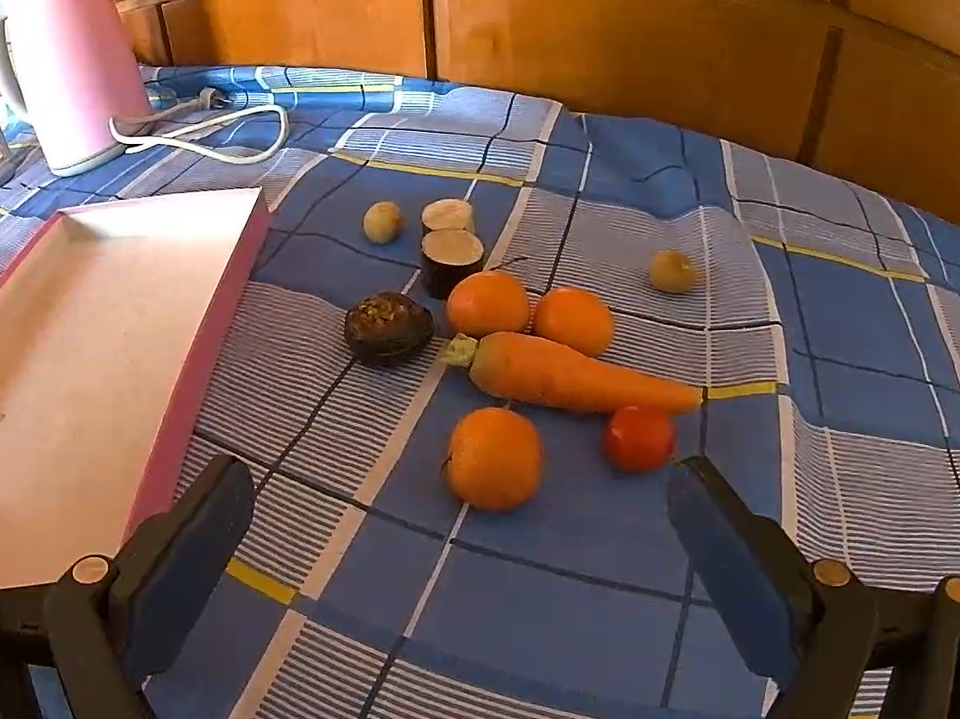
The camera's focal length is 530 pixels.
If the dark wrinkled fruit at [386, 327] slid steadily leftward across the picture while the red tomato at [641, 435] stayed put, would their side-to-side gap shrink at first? No.
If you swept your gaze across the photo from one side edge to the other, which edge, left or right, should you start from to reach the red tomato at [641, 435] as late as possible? Left.
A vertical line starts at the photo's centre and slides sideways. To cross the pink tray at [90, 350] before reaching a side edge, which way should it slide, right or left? Left.
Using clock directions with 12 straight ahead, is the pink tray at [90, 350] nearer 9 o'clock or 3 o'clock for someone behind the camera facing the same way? 9 o'clock.
